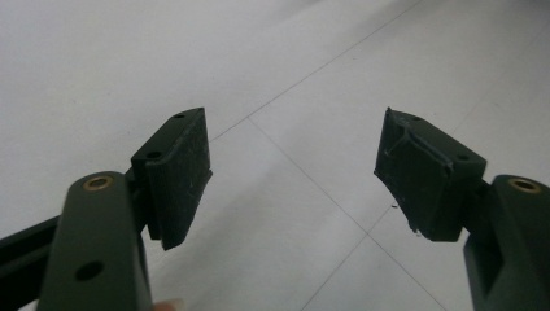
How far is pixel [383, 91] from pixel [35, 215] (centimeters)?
20.7cm
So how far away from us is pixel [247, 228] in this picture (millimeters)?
137mm
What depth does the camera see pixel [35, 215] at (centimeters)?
12.8cm
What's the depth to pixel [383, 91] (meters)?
0.191m
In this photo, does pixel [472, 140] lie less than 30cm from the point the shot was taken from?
yes
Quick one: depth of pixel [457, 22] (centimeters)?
24.1cm
